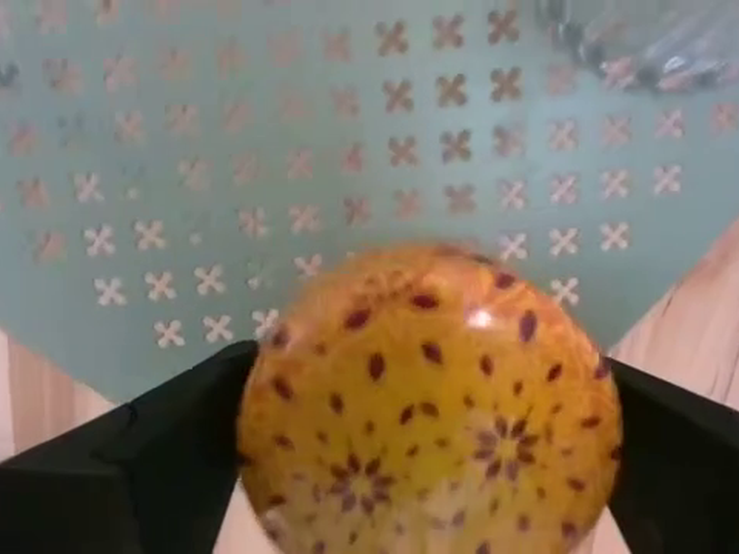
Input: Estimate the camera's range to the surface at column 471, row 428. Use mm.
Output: 73 mm.
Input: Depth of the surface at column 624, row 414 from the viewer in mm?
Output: 83 mm.
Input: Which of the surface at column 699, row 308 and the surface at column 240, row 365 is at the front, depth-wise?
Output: The surface at column 240, row 365.
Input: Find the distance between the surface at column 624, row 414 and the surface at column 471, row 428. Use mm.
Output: 29 mm.
